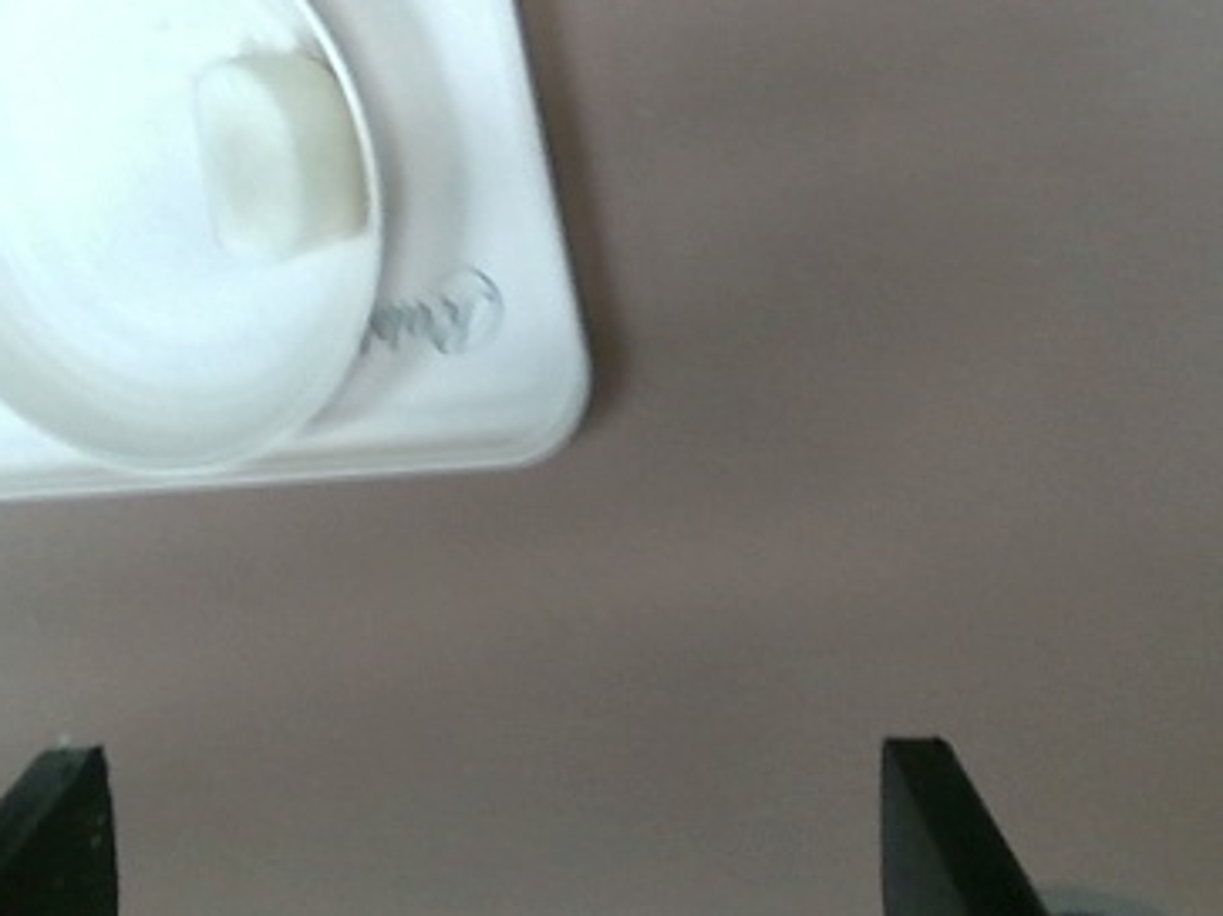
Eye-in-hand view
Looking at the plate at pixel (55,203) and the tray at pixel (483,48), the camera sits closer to the tray.
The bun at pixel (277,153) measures 0.05 m across.
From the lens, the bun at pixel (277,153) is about 0.42 m away.
